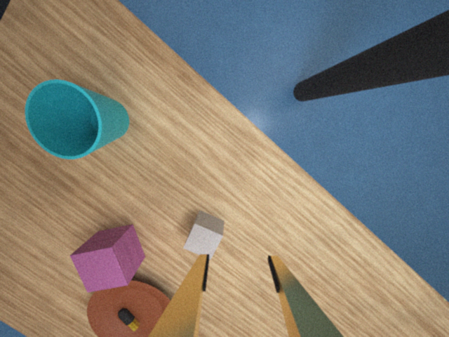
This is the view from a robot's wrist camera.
Could you tell me how far to the left or right the plug at (x=128, y=319) is from the fingers? -> 16.1 cm left.
By how much, and which way, is the block at (x=109, y=258) off to the side of the gripper? -> I'd say 15.1 cm left.
Do you know how far the fingertips are from the cup at (x=73, y=119)? -> Around 24.0 cm, I'd say.
How far in front of the tool tip does the block at (x=109, y=258) sit along the approach axis, ignoring sideways offset? -> About 9.5 cm along the axis.
What about the cube at (x=205, y=234), within 20 cm of the jaw tips? -> Yes.
Are the jaws nearer the spot at (x=133, y=232) or the spot at (x=67, y=221)? -> Nearer: the spot at (x=133, y=232)
how far left or right do the fingers have to go to be in line with the plate at (x=128, y=298) -> 16.3 cm left to line up with the plate at (x=128, y=298).
Please say if the spot at (x=48, y=239) is on the left or right of the tool. -> Easy: left.
